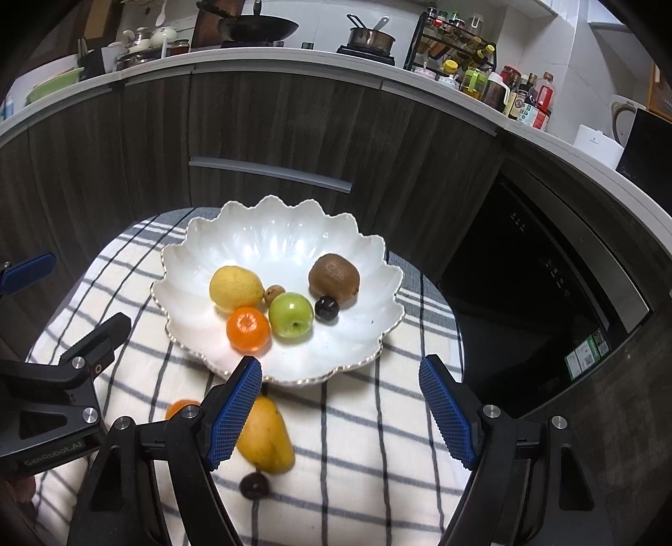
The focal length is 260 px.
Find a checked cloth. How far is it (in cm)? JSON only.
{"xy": [374, 474], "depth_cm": 19.7}
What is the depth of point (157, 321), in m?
0.252
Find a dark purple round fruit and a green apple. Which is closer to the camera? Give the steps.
Dark purple round fruit: pixel (255, 486), depth ≈ 15.4 cm
Green apple: pixel (290, 311), depth ≈ 25.3 cm
Depths: 15.4 < 25.3
Answer: dark purple round fruit
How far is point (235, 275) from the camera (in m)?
0.253
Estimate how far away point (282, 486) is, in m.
0.175
